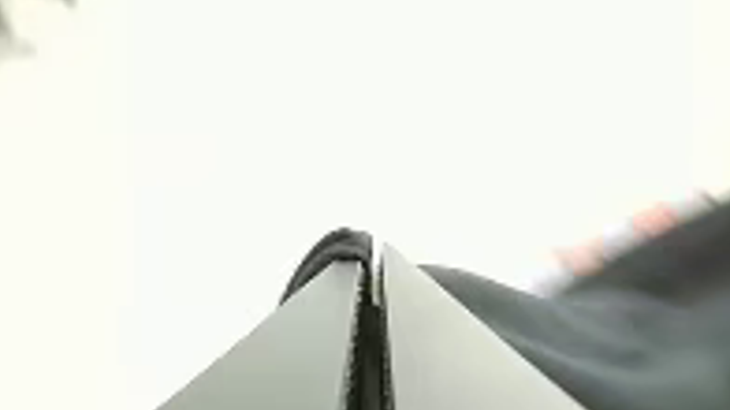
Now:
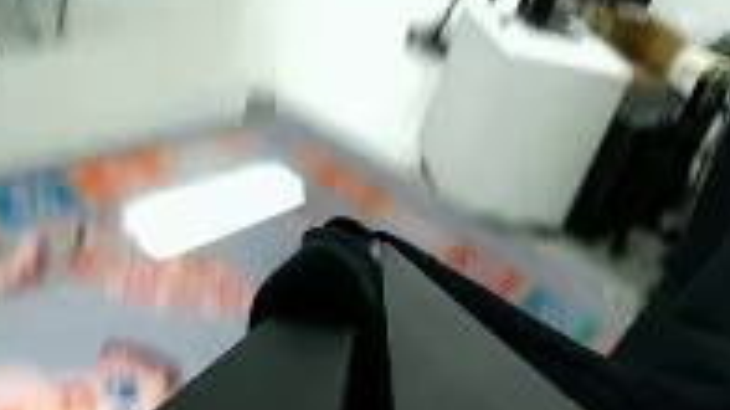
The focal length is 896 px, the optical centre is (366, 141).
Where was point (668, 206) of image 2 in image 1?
out of view
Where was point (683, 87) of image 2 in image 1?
out of view
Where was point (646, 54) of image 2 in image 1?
out of view
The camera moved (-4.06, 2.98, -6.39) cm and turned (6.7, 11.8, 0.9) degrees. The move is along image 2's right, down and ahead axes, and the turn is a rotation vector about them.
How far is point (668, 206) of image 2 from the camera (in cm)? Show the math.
In image 1: out of view, so can't triangulate
Depth by eye ≈ 318.3 cm
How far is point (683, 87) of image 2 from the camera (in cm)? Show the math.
In image 1: out of view, so can't triangulate
Depth by eye ≈ 330.4 cm
